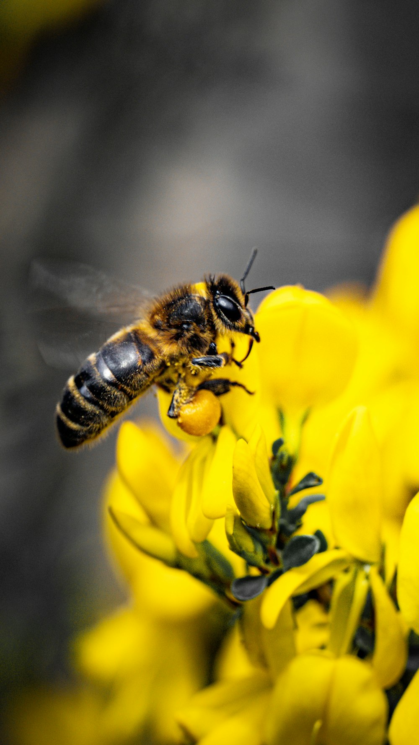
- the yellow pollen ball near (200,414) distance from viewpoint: 6 centimetres
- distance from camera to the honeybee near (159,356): 6 centimetres
